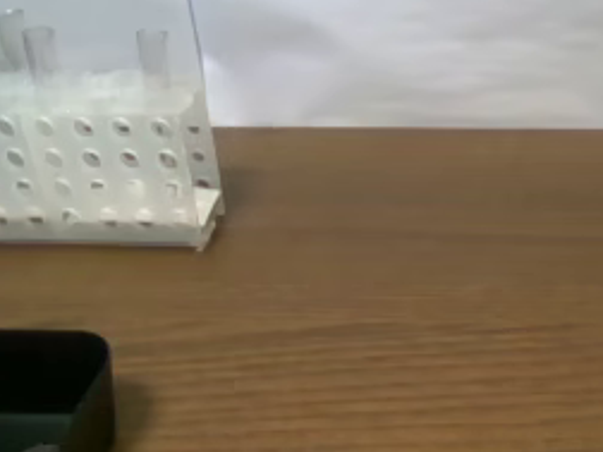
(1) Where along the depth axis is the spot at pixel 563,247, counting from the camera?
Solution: The z-distance from the camera to the spot at pixel 563,247 is 46.3cm.
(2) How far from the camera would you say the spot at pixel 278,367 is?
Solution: The distance from the camera to the spot at pixel 278,367 is 39.7cm.
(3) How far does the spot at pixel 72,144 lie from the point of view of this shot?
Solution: The depth of the spot at pixel 72,144 is 48.8cm.
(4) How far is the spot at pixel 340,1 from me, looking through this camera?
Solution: Along the camera's viewing axis, the spot at pixel 340,1 is 59.8cm out.
